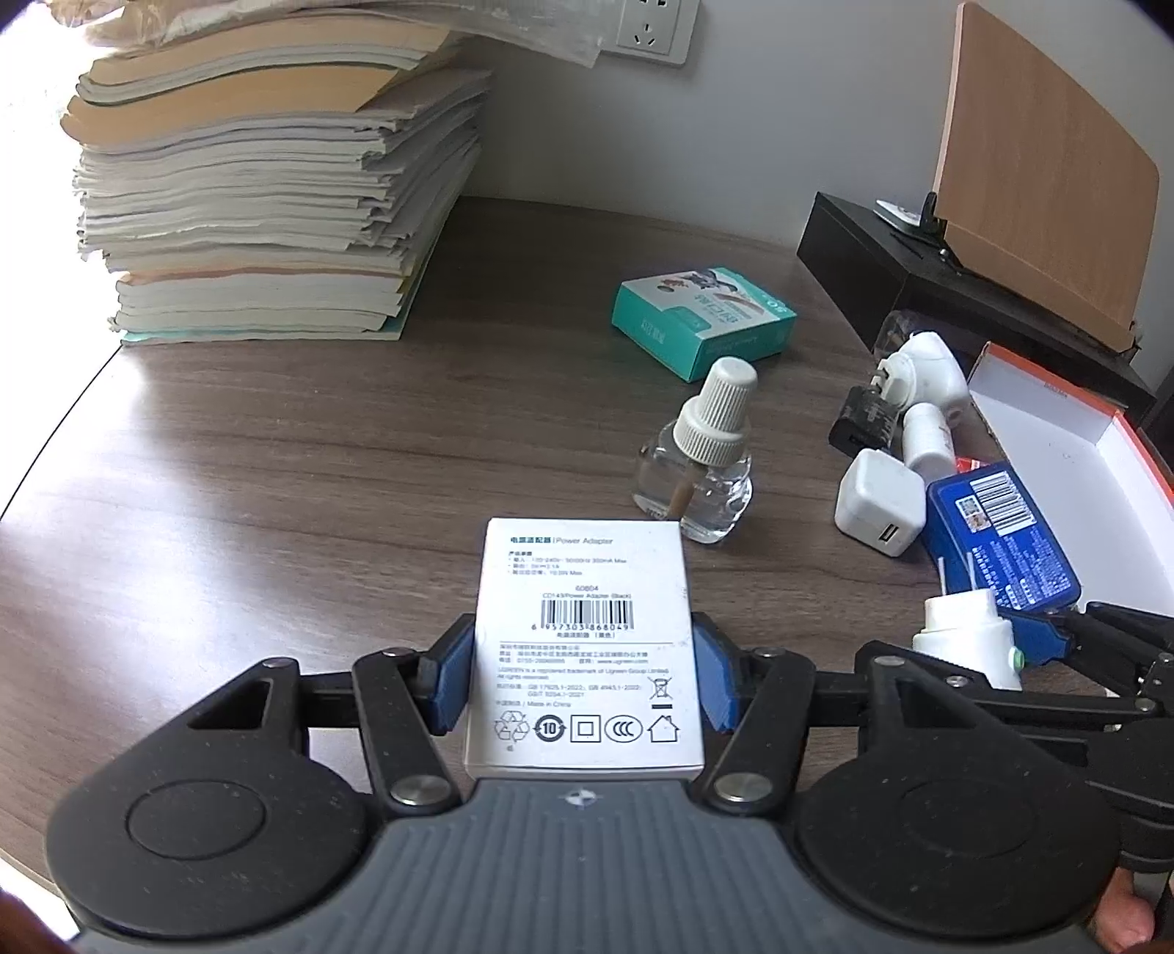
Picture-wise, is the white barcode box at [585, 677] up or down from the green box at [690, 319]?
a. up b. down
b
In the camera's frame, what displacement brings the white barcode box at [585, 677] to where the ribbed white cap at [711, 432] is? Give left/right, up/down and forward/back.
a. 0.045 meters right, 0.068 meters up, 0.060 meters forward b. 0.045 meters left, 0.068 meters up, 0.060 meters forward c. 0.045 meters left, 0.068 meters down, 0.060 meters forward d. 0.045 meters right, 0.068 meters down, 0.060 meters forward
a
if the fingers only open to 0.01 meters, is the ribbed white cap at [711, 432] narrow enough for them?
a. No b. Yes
a
